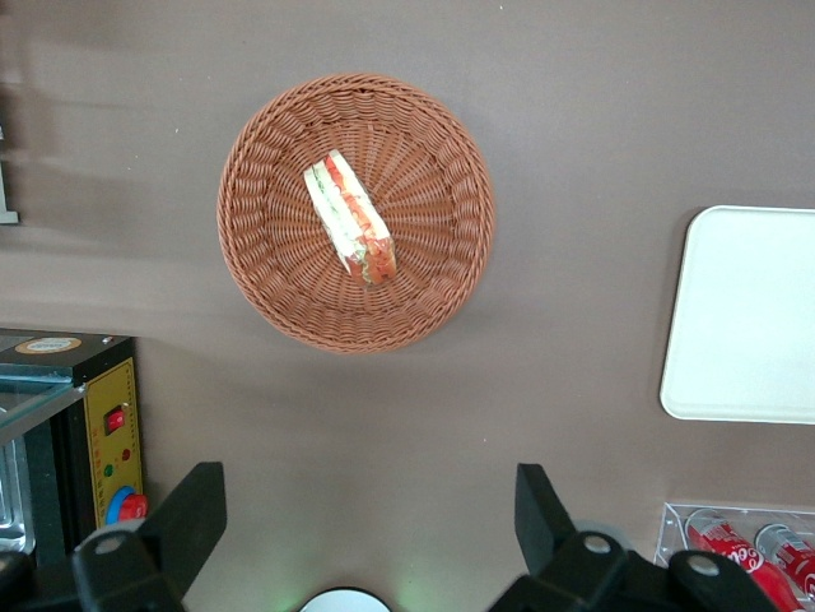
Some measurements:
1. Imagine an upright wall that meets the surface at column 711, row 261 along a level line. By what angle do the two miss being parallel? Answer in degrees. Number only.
90
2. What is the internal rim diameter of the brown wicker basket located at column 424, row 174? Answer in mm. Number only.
274
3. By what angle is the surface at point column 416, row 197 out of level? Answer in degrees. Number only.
2
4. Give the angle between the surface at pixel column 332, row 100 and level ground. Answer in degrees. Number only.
60
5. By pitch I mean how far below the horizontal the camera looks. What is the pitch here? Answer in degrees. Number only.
77
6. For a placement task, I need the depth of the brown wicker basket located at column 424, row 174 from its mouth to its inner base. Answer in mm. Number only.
48
